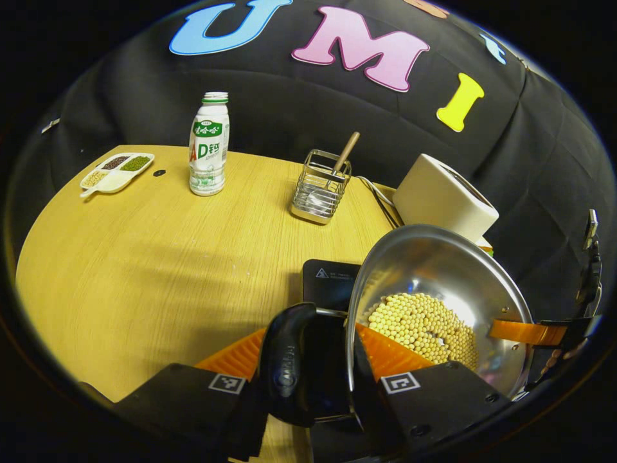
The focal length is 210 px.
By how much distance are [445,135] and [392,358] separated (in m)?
0.815

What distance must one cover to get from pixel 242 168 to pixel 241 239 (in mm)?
249

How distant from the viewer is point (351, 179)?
569mm

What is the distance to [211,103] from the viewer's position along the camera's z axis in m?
0.221

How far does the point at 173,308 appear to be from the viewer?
17.7cm

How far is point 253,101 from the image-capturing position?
46.3 cm

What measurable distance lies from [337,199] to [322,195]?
2.6cm

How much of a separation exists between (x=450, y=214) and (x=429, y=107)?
0.492m

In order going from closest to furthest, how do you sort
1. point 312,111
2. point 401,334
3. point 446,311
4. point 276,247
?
point 401,334, point 446,311, point 276,247, point 312,111

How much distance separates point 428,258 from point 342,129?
1.738 feet

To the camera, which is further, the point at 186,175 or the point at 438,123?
the point at 438,123

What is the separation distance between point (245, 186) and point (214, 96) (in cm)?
21.4

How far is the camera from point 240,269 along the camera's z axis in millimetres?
246

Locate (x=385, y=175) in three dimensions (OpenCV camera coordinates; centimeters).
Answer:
(28.0, -23.1, 68.6)

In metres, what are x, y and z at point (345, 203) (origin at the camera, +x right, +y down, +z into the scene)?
(0.082, -0.071, 0.448)

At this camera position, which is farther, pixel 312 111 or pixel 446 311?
pixel 312 111

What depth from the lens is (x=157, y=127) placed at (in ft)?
1.434

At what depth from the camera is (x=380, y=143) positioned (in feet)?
1.943

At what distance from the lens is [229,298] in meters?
0.212

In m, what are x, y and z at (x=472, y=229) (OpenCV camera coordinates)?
(0.287, -0.005, 0.278)

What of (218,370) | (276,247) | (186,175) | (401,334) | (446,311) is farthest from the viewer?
(186,175)

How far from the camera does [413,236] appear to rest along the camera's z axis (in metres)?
0.178

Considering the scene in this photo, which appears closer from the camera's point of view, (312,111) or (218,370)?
(218,370)
